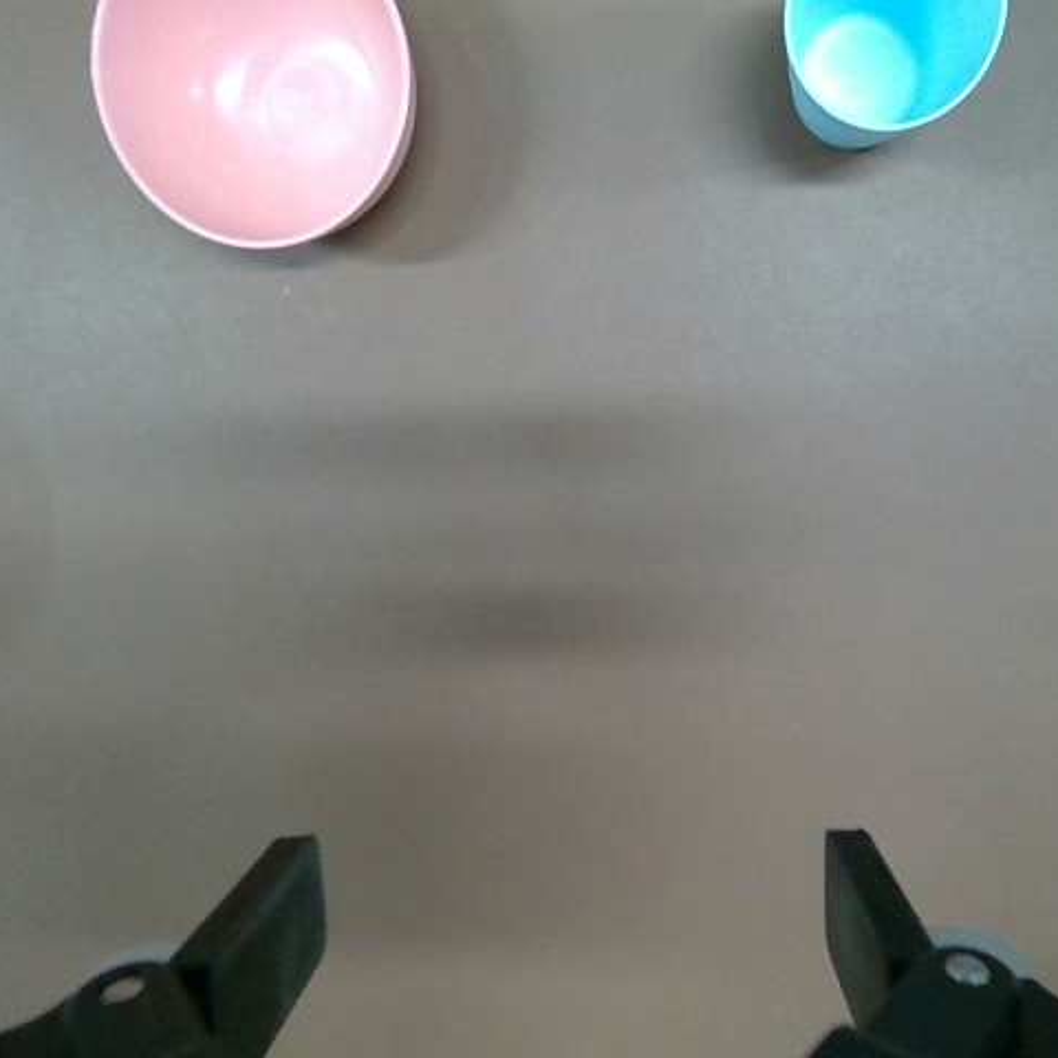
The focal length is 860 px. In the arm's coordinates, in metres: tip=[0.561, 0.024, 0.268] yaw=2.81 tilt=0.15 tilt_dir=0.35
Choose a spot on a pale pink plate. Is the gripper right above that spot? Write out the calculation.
Pale pink plate: pixel (258, 115)
Where the gripper would land: (671, 537)
Error right in the picture: about -0.193 m
Error up in the picture: about 0.202 m
Picture right, in the arm's axes = (cos(yaw), sin(yaw)) = (cos(2.81), sin(2.81)) = (-0.946, 0.326)
Picture up, in the arm's axes = (-sin(yaw), cos(yaw)) = (-0.326, -0.946)
Move = error right * picture right + error up * picture up = -0.193 * (-0.946, 0.326) + 0.202 * (-0.326, -0.946) = (0.117, -0.254) m
Goal = tip + move = (0.561, 0.024) + (0.117, -0.254) = (0.678, -0.230) m
Distance to move = sqrt(0.117^2 + (-0.254)^2) = 0.280 m
Lined up (within 0.02 m)? 0.280 >= 0.02, so no
